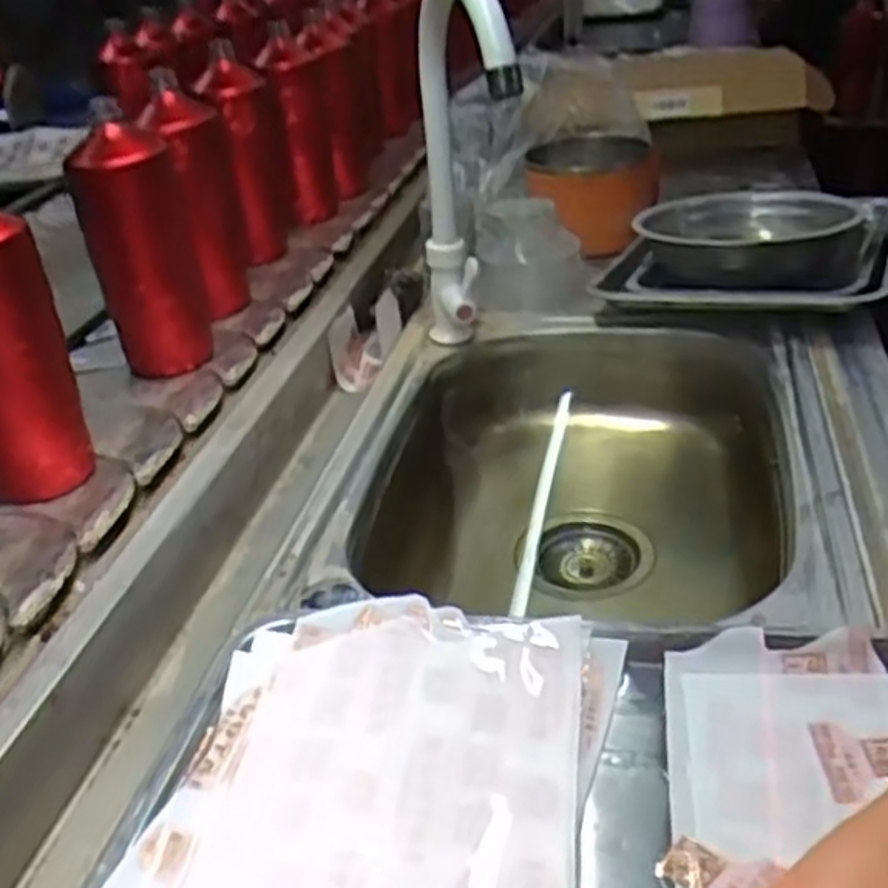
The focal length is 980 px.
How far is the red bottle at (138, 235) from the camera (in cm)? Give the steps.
Edge pixels: (104, 122), (177, 376)
Actual span: about 22.0 cm
Apparent span = sqrt((177 - 104)^2 + (376 - 122)^2) = 264 px
Distance = focal length * actual span / apparent span = 980 * 22.0 / 264 = 81.7 cm
